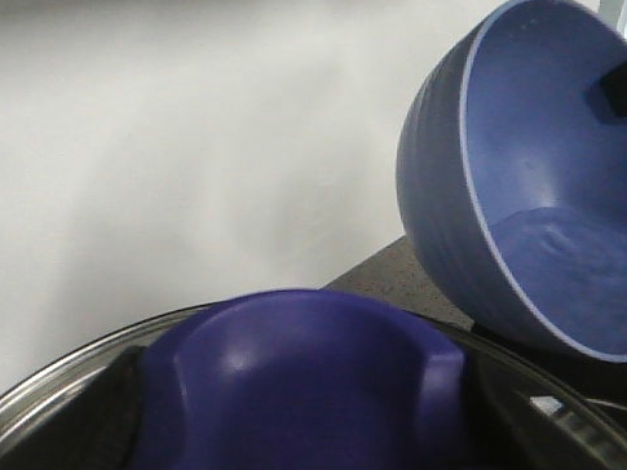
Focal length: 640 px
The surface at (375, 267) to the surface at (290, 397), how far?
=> 46.8 centimetres
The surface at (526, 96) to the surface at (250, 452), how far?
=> 26.9 centimetres
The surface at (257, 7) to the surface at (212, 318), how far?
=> 30.0 centimetres
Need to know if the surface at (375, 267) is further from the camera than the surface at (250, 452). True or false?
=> true
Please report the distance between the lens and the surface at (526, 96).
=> 31.7 centimetres
